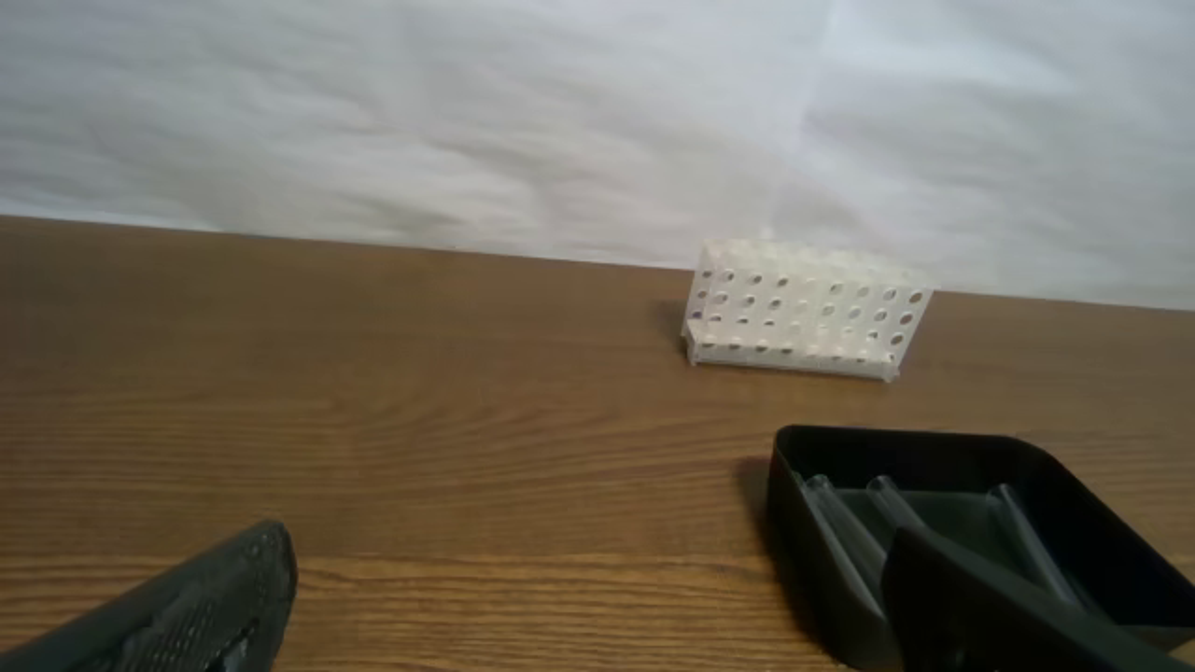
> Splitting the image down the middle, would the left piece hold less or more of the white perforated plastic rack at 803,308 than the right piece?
Less
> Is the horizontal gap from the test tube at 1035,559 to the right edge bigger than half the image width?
No
